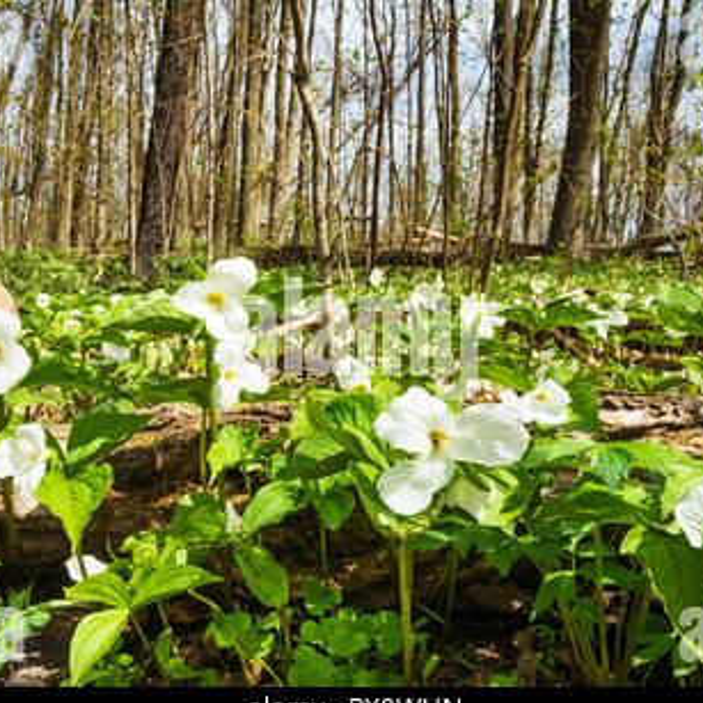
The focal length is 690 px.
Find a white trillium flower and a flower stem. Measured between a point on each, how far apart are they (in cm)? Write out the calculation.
White trillium flower: at (440, 445), depth ≈ 39.1 cm
Flower stem: at (218, 479), depth ≈ 60.0 cm
Difference in the image plane ≈ 17.6 cm
Depth difference = 60.0 - 39.1 = 20.9 cm
Total distance = √(difference in the image plane² + depth difference²) = √(17.6² + 20.9²) = 27.3 cm
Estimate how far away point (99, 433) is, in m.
0.51
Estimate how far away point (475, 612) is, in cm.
61.6
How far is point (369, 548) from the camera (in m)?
0.64
